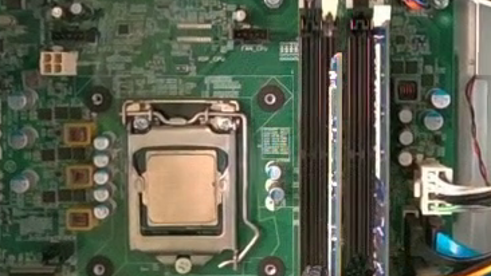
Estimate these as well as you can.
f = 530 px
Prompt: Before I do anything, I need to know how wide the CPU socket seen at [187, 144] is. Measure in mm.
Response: 50 millimeters

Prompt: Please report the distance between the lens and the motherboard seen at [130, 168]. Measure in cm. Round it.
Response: 23 centimeters

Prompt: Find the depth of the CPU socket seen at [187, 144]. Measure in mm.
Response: 228 millimeters

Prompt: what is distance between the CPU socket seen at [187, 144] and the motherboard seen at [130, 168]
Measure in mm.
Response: 26 millimeters

